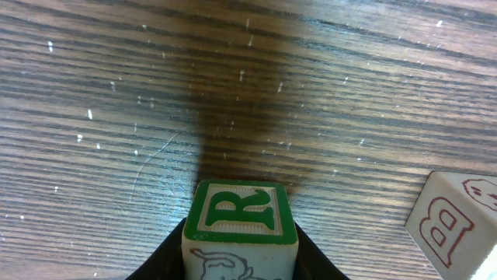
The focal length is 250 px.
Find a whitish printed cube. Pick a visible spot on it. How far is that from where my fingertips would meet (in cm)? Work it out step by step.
Where the fingertips would meet: at (245, 231), depth ≈ 9.5 cm
Whitish printed cube: at (241, 241), depth ≈ 6.8 cm
Ahead = object depth - fingertip depth = 6.8 - 9.5 = -2.7 cm
Right of the fingertips ≈ -0.1 cm
Down from the fingertips ≈ -0.7 cm
Straight-line distance = sqrt(ahead^2 + right^2 + down^2) = sqrt((-2.7)^2 + (-0.1)^2 + (-0.7)^2) = 2.8 cm
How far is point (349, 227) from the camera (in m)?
0.106
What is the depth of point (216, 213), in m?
0.078
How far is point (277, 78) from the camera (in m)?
0.080
